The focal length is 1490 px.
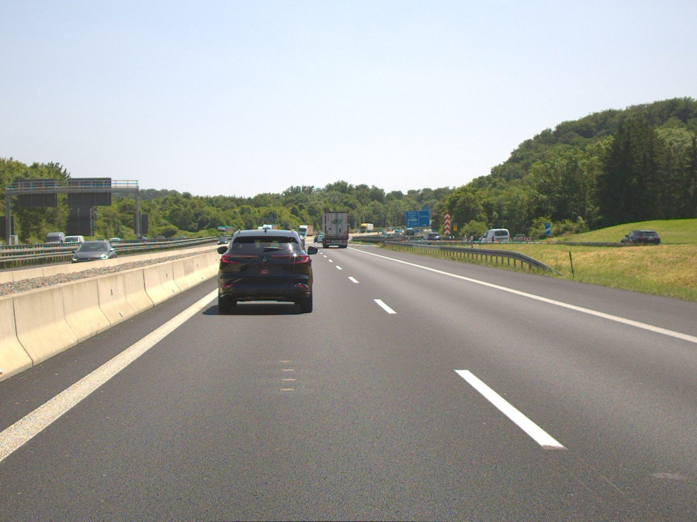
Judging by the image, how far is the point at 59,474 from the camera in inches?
369

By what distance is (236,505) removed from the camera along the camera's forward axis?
8.28m

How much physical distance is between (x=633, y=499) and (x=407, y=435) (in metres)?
2.79

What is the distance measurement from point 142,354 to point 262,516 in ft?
35.0

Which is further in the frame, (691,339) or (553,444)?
(691,339)

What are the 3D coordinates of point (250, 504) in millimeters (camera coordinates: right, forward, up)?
(-558, 8501, -1379)

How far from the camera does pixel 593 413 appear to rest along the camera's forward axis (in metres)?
12.7

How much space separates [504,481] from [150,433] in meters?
3.23

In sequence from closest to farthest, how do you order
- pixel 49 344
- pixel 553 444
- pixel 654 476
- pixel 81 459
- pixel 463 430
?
1. pixel 654 476
2. pixel 81 459
3. pixel 553 444
4. pixel 463 430
5. pixel 49 344

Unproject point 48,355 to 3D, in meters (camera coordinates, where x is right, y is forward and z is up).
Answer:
(-3.45, 17.09, -1.07)

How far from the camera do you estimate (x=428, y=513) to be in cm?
818

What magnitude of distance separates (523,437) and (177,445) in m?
2.59

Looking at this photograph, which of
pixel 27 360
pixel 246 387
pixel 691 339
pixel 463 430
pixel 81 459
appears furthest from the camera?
pixel 691 339

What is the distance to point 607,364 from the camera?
57.0ft

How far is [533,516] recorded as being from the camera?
26.4 feet

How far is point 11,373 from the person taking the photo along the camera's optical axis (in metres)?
14.8

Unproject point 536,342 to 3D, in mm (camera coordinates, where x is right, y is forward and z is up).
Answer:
(2596, 20607, -1122)

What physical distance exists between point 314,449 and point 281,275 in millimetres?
16210

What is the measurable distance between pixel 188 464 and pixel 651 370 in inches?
325

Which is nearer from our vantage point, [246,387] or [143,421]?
[143,421]

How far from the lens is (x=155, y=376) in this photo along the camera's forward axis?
15.8 meters

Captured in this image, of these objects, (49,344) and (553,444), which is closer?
(553,444)

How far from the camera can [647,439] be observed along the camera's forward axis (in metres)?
11.2
